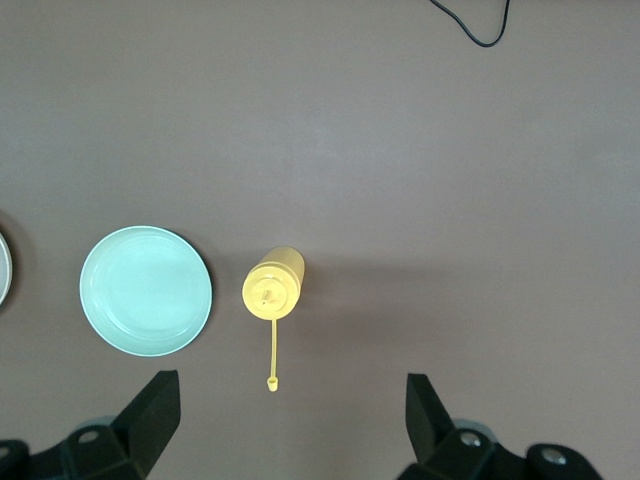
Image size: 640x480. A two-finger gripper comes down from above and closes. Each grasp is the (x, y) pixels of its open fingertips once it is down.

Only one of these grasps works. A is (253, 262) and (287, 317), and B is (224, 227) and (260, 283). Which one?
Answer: A

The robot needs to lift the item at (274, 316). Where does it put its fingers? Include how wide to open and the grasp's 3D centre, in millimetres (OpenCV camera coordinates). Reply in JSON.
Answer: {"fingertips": [[242, 268], [303, 307]], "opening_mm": 83, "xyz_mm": [-57, 53, 444]}

